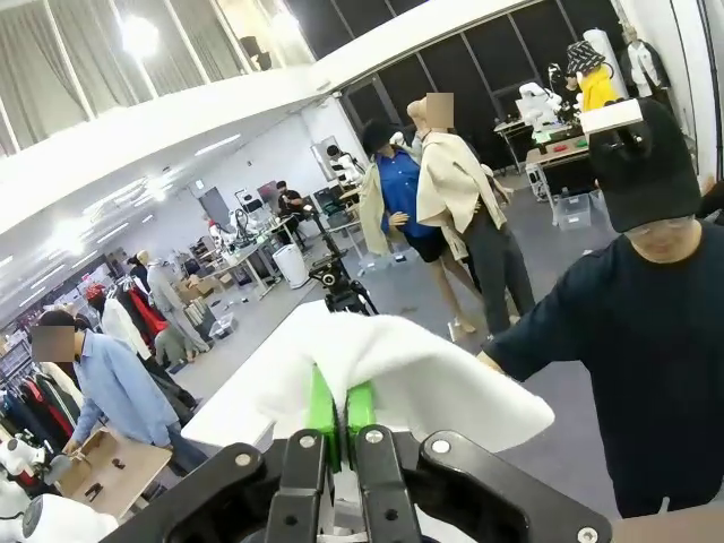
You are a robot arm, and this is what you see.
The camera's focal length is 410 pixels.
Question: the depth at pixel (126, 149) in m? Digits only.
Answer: 3.60

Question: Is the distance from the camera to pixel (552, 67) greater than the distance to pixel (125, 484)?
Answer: Yes

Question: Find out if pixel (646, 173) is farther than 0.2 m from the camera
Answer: Yes

